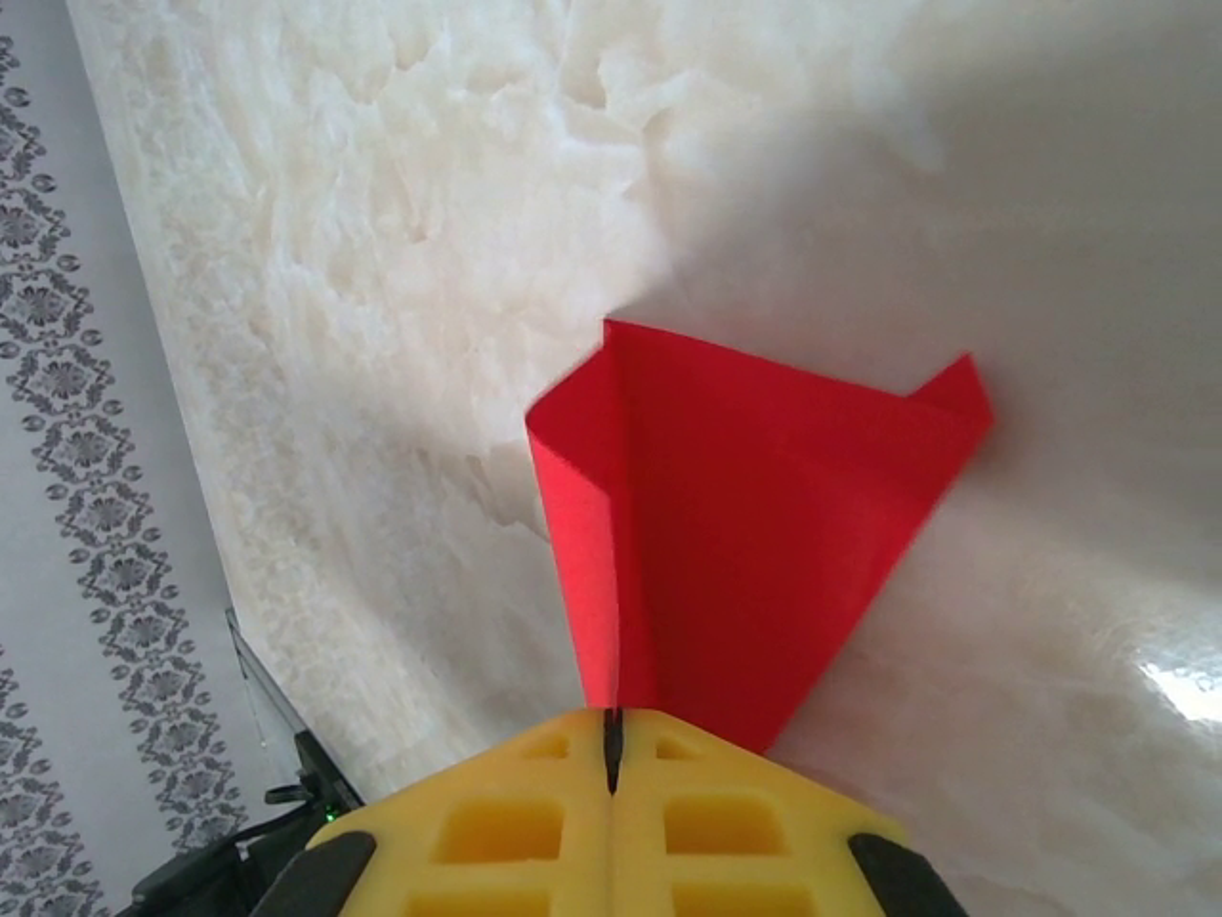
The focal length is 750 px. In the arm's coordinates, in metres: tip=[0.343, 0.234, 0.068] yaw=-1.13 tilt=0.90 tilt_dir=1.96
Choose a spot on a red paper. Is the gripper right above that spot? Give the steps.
Red paper: at (736, 497)
Where the gripper would land: (868, 598)
Error right in the picture: about -0.023 m
Error up in the picture: about 0.013 m
Picture right, in the arm's axes = (cos(yaw), sin(yaw)) = (cos(-1.13), sin(-1.13)) = (0.427, -0.904)
Picture up, in the arm's axes = (-sin(yaw), cos(yaw)) = (0.904, 0.427)
Move = error right * picture right + error up * picture up = -0.023 * (0.427, -0.904) + 0.013 * (0.904, 0.427) = (0.002, 0.026) m
Target = tip + move = (0.343, 0.234) + (0.002, 0.026) = (0.345, 0.260) m
Distance to move = sqrt(0.002^2 + 0.026^2) = 0.026 m
Lined up (within 0.02 m)? 0.026 >= 0.02, so no
